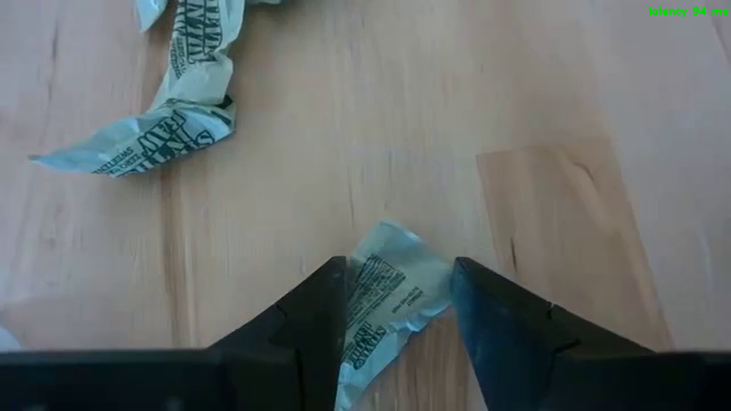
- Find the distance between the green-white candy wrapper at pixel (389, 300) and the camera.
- 11 cm
